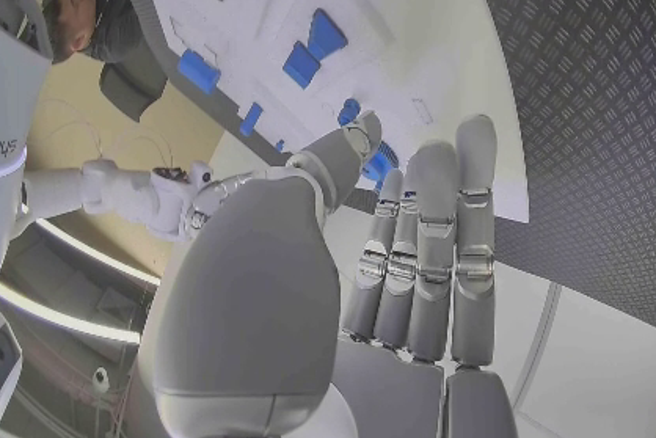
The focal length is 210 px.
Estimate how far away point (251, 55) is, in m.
0.184
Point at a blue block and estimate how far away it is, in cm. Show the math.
Position in the image: (300, 63)
Opposite edges: (290, 54), (312, 74)
Apparent size = sqrt((312 - 290)^2 + (74 - 54)^2) = 30 px
Physical size ≈ 1.9 cm
Depth = focal length * physical size / apparent size = 210 * 1.9 / 30 = 13.3 cm
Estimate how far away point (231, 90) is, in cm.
30.0
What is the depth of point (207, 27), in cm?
16.5
